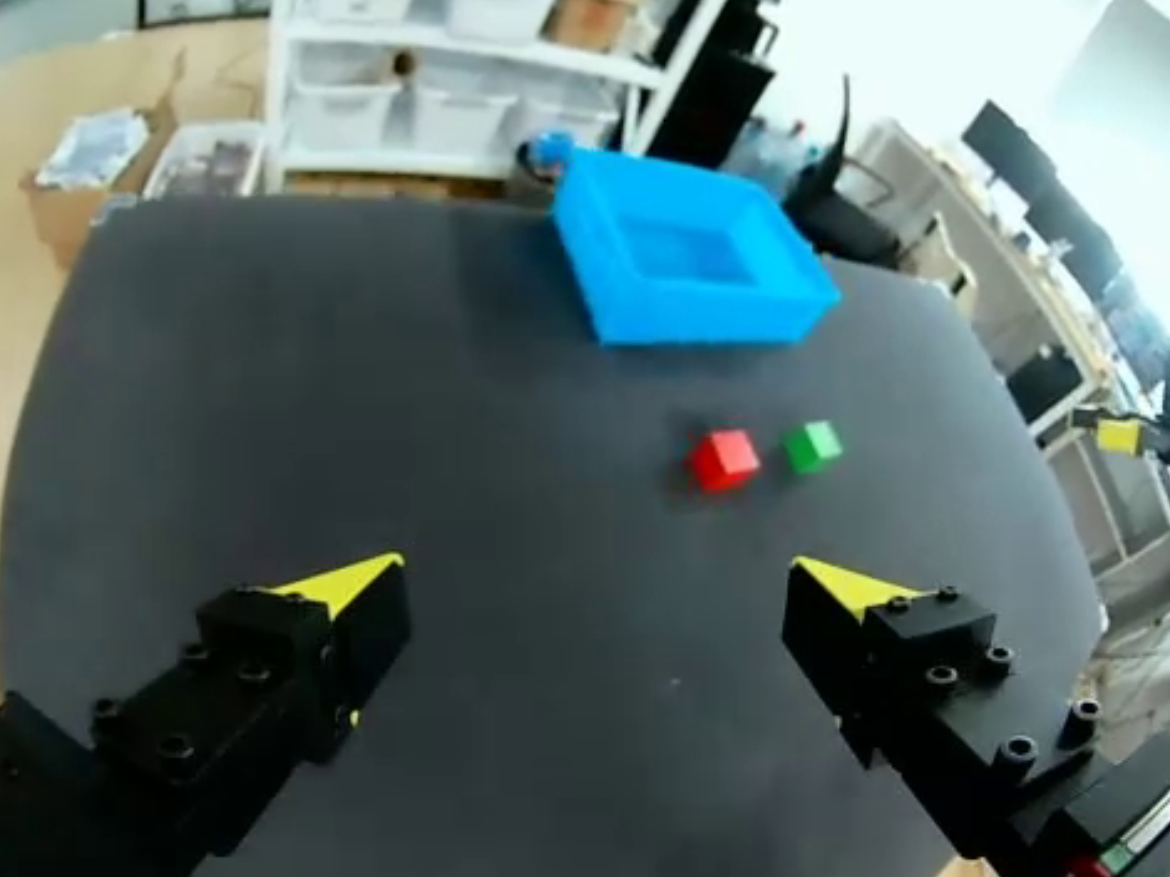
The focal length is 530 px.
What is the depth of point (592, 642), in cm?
25.8
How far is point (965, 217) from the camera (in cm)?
233.2
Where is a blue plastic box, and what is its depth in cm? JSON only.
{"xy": [686, 254], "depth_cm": 50.9}
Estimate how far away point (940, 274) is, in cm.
144.8
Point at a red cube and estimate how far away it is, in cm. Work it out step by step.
Location: (726, 460)
Opposite edges: (694, 471), (754, 449)
Span in the image = sqrt((754 - 694)^2 + (471 - 449)^2) = 64 px
True span: about 4.4 cm
Depth = focal length * true span / span in the image = 530 * 4.4 / 64 = 36.4 cm
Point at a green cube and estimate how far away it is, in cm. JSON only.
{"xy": [813, 445], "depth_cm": 37.8}
